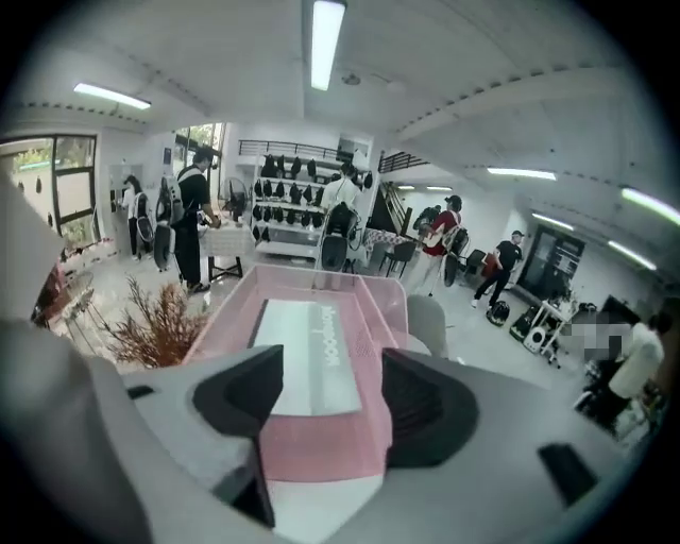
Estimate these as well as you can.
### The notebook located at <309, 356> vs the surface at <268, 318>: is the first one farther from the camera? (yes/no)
No

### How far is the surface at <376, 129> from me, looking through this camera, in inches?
About 94.9 inches

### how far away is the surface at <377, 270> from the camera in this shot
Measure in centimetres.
About 323.5 centimetres

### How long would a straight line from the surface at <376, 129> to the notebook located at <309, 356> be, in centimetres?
About 372.8 centimetres

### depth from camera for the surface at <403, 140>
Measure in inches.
About 94.0 inches

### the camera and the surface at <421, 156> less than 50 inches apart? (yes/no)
No

